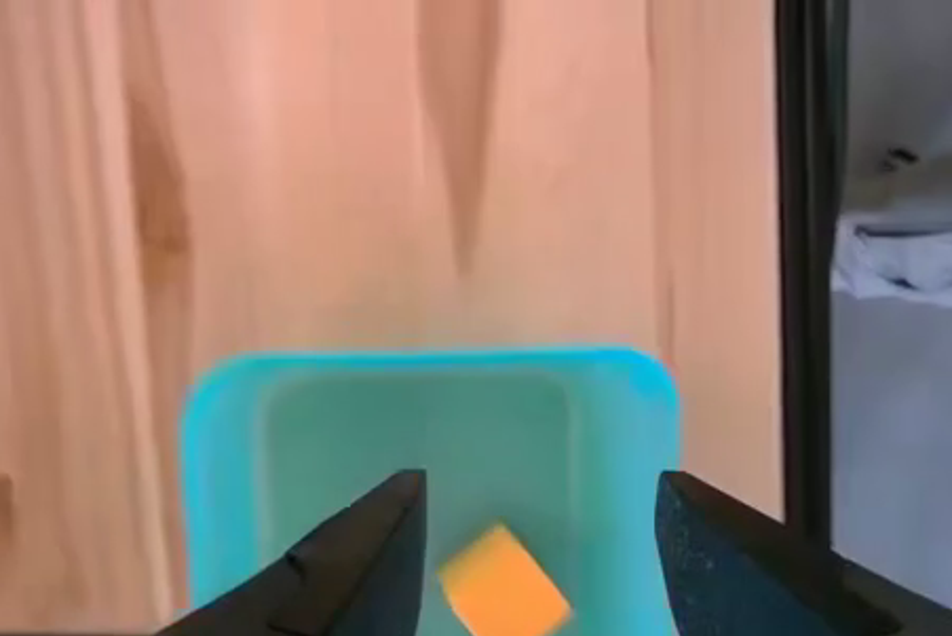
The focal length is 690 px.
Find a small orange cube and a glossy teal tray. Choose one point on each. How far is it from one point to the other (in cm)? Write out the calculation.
Small orange cube: at (505, 594), depth ≈ 22.2 cm
Glossy teal tray: at (231, 455), depth ≈ 22.9 cm
Gap across the image ≈ 10.2 cm
Depth gap = 22.9 - 22.2 = 0.7 cm
Total distance = sqrt(gap across the image^2 + depth gap^2) = sqrt(10.2^2 + 0.7^2) = 10.2 cm
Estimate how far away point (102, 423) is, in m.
0.220
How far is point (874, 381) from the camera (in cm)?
107.2
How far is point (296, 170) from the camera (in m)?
0.226
